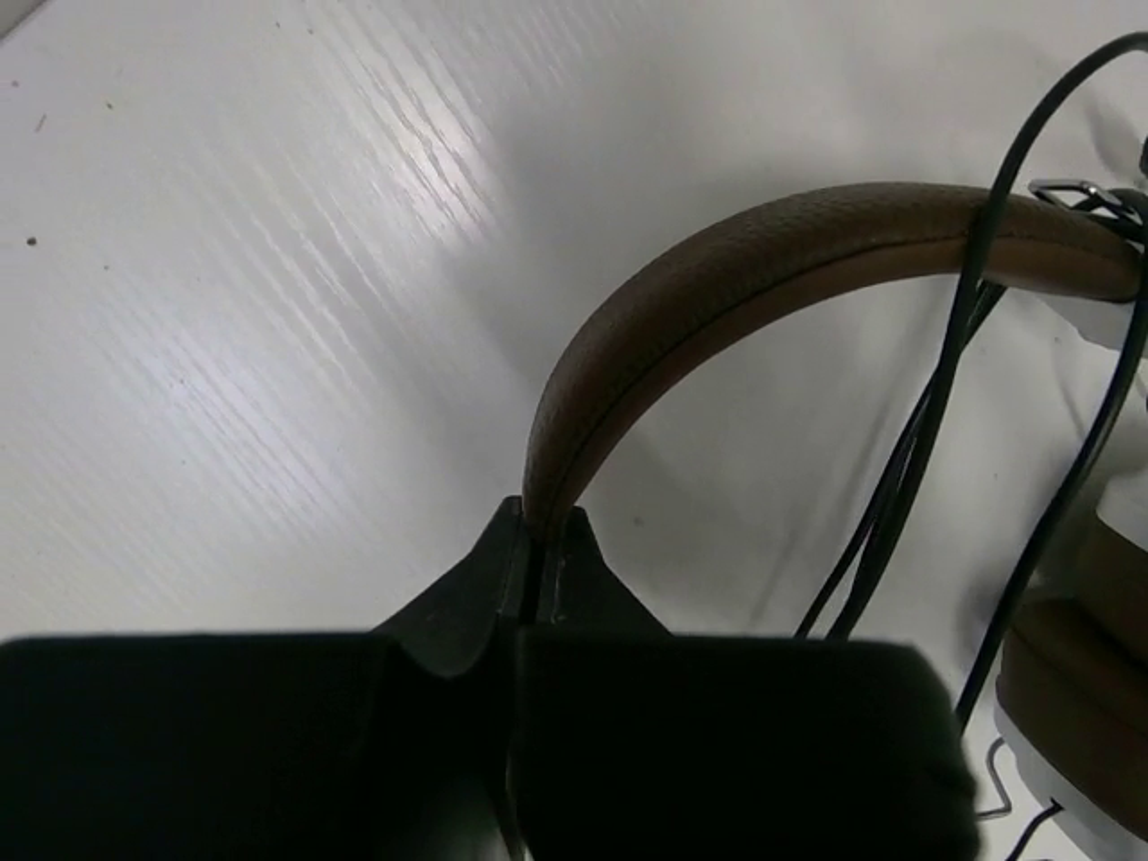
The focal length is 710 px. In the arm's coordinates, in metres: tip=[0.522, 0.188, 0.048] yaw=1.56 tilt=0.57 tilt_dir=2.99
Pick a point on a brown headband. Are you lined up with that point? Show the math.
Brown headband: pixel (718, 287)
Where the gripper would land: (540, 465)
Offset right in the picture ≈ 0.025 m
Offset up in the picture ≈ 0.051 m
Picture right, in the arm's axes = (cos(yaw), sin(yaw)) = (cos(1.56), sin(1.56)) = (0.011, 1.000)
Picture up, in the arm's axes = (-sin(yaw), cos(yaw)) = (-1.000, 0.011)
Move = offset right × picture right + offset up × picture up = 0.025 × (0.011, 1.000) + 0.051 × (-1.000, 0.011) = (-0.051, 0.026) m
New position = tip + move = (0.522, 0.188) + (-0.051, 0.026) = (0.471, 0.214) m
Distance to move = √((-0.051)² + 0.026²) = 0.057 m
Lined up (within 0.02 m)? 0.057 ≥ 0.02, so no
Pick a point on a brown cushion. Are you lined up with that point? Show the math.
Brown cushion: pixel (1086, 716)
Where the gripper would land: (540, 465)
Offset right in the picture ≈ 0.116 m
Offset up in the picture ≈ -0.042 m
Picture right, in the arm's axes = (cos(yaw), sin(yaw)) = (cos(1.56), sin(1.56)) = (0.011, 1.000)
Picture up, in the arm's axes = (-sin(yaw), cos(yaw)) = (-1.000, 0.011)
Move = offset right × picture right + offset up × picture up = 0.116 × (0.011, 1.000) + (-0.042) × (-1.000, 0.011) = (0.043, 0.116) m
New position = tip + move = (0.522, 0.188) + (0.043, 0.116) = (0.565, 0.304) m
Distance to move = √(0.043² + 0.116²) = 0.124 m
Lined up (within 0.02 m)? 0.124 ≥ 0.02, so no
